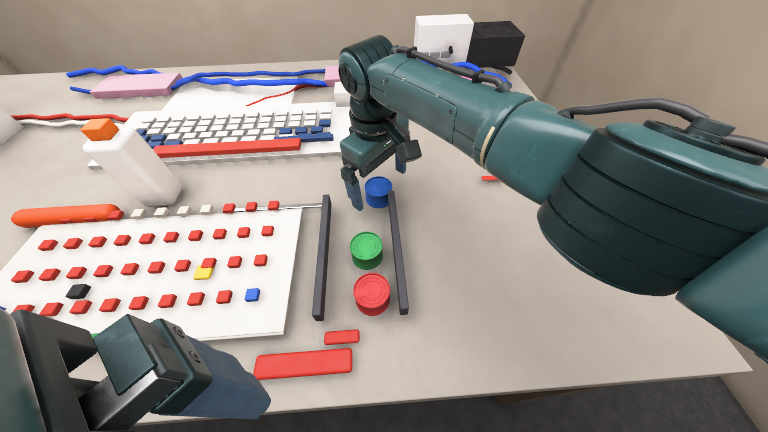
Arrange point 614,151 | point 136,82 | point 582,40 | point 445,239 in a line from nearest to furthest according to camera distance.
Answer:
point 614,151 → point 445,239 → point 136,82 → point 582,40

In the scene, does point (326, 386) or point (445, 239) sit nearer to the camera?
point (326, 386)

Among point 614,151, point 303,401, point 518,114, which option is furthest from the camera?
point 303,401

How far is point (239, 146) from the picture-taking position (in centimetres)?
61.1

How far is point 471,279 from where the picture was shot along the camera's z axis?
0.436 meters

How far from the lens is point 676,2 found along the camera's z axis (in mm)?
1049

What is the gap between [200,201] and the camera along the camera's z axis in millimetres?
548

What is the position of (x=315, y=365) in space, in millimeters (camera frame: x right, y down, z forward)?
(-90, 197, 355)

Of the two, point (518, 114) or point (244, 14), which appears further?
point (244, 14)

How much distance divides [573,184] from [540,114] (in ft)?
0.189

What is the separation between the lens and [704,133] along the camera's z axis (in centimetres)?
13.4

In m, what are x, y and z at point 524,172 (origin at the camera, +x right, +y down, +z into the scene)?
(0.103, -0.032, 0.197)

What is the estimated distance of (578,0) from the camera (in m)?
1.445

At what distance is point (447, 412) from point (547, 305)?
2.490ft

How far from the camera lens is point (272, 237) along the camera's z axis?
0.472 meters

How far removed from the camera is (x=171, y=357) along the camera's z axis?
75 mm

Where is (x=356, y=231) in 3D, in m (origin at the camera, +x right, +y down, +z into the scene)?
(-0.051, 0.029, 0.497)

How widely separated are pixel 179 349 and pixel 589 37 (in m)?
2.081

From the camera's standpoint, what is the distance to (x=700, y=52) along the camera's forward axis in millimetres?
984

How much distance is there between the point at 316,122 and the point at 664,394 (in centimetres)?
148.4

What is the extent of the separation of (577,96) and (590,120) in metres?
0.189

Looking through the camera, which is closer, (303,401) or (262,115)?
(303,401)

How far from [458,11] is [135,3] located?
64.17 inches
